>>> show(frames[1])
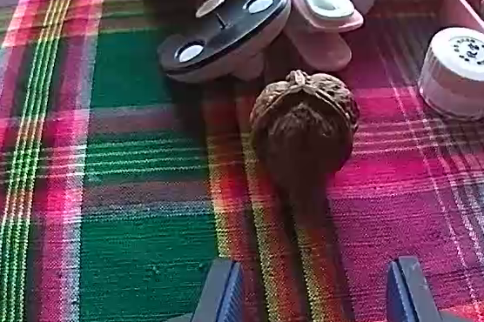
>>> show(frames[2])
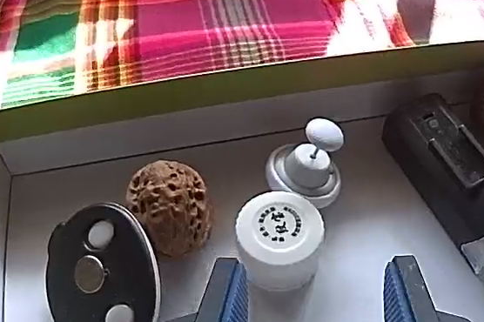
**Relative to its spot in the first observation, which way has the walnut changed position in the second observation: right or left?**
left

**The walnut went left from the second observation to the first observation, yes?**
no

